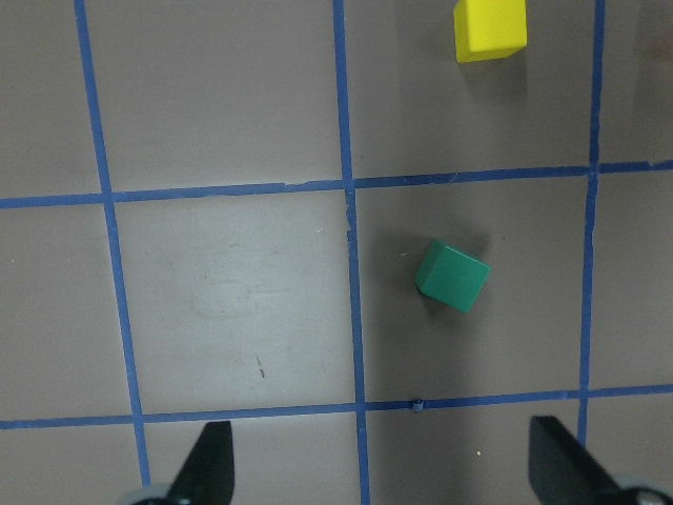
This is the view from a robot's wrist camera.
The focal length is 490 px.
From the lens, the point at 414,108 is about 46.8 cm away.
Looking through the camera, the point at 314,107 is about 46.7 cm away.
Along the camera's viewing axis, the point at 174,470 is 53.7 cm out.
